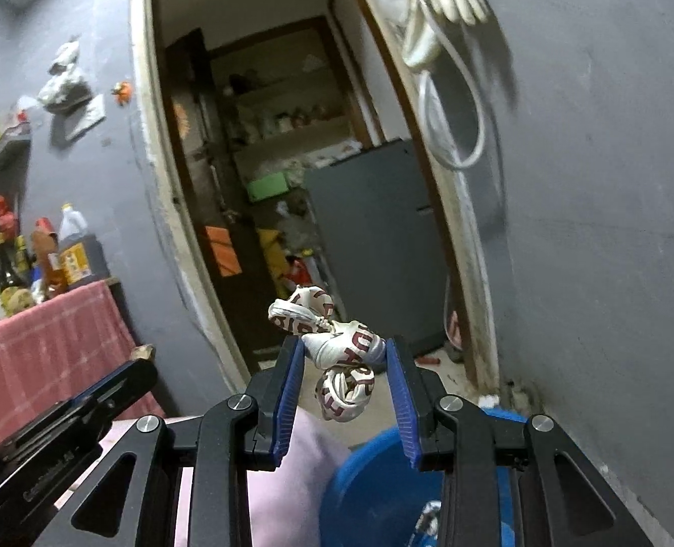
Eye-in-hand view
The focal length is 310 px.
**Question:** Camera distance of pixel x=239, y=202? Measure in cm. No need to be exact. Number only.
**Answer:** 153

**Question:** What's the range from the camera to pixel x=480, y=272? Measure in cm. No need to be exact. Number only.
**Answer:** 78

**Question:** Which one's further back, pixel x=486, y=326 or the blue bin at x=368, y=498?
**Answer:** pixel x=486, y=326

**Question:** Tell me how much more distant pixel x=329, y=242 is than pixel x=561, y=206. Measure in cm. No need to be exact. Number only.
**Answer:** 61

